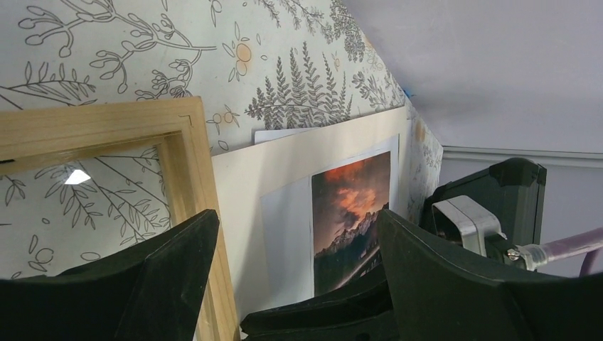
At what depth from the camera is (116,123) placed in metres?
0.12

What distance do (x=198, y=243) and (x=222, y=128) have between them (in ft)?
0.29

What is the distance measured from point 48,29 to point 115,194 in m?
0.07

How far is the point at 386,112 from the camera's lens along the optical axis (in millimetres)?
407

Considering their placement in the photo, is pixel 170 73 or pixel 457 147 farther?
pixel 457 147

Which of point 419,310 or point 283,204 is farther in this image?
point 283,204

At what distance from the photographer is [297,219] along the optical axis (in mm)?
260

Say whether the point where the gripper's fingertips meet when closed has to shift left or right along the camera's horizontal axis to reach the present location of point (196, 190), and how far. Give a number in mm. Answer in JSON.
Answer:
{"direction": "left", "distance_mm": 53}

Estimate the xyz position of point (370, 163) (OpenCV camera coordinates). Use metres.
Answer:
(0.082, -0.013, 0.375)

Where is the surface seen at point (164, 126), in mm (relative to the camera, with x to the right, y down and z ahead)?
(-64, -22, 141)

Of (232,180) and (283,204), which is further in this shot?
(283,204)

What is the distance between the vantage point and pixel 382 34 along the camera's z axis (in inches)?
13.34

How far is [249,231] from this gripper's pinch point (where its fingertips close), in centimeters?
7.7

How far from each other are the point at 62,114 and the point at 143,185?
50mm

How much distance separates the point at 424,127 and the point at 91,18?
0.56 m

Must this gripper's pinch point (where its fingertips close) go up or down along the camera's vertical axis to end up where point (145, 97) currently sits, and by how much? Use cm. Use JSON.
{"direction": "up", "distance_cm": 5.5}

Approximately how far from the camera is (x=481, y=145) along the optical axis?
740 mm

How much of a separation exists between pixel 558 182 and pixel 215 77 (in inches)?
31.63

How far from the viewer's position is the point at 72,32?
12.0 cm

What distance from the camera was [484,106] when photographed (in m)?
0.50

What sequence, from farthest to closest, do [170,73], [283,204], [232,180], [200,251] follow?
[283,204] > [232,180] > [170,73] > [200,251]

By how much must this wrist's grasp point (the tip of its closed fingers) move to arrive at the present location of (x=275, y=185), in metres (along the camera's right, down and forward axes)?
(-0.018, -0.010, 0.080)

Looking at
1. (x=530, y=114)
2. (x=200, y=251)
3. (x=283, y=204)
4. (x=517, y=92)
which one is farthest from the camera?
(x=530, y=114)

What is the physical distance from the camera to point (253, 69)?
0.667 ft

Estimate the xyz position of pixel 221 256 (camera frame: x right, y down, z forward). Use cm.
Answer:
(-4.8, 4.9, 17.9)

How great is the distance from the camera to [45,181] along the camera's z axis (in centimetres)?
11.8

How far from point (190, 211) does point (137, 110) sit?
0.190 ft
